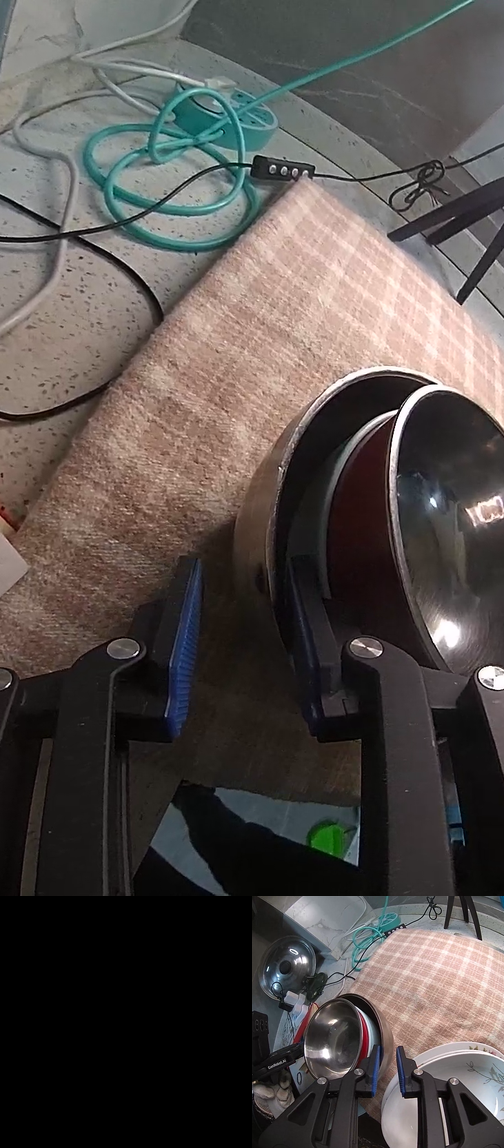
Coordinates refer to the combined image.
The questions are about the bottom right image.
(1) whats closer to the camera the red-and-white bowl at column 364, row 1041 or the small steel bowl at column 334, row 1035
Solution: The red-and-white bowl
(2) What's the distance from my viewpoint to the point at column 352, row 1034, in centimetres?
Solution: 16.2 centimetres
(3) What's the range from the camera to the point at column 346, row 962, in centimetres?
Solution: 38.3 centimetres
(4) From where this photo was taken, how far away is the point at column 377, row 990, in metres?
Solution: 0.236 metres
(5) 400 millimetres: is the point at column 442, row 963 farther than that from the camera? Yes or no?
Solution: No
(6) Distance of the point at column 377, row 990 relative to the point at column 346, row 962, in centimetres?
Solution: 23.9 centimetres
